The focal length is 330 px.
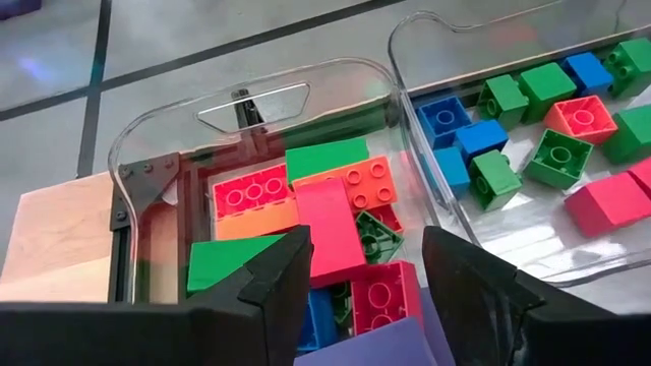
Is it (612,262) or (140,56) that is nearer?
(612,262)

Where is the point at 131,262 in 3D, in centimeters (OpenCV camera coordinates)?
(-15.7, 6.1, 26.1)

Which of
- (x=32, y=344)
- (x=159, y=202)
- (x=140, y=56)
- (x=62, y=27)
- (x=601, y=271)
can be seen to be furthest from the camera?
(x=62, y=27)

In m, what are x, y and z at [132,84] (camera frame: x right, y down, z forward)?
(-1.015, -0.525, 1.692)

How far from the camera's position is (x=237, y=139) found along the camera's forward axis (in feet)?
0.936

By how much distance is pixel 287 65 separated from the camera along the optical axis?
1.585m

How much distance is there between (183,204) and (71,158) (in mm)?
1676

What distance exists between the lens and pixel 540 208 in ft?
0.804

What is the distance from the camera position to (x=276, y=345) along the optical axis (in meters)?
0.069

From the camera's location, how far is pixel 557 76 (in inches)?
9.96

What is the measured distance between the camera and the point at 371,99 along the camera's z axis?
0.941 ft

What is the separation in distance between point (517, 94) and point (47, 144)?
2045 mm

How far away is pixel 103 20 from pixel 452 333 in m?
2.586

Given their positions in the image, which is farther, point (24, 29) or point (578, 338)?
point (24, 29)

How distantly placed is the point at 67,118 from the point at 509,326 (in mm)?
2138

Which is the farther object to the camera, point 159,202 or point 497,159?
point 159,202

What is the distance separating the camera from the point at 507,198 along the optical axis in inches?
9.18

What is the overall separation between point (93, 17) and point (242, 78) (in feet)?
4.084

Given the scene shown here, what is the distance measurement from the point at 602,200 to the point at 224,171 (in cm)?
28.0

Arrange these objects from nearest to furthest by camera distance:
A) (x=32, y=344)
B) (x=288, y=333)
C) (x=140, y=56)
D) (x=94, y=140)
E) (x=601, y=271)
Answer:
(x=32, y=344) < (x=288, y=333) < (x=601, y=271) < (x=94, y=140) < (x=140, y=56)

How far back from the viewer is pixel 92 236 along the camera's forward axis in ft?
0.975

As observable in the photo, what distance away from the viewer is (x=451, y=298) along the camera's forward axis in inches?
3.32

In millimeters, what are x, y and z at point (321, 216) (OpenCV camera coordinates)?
(-4, 17, 193)
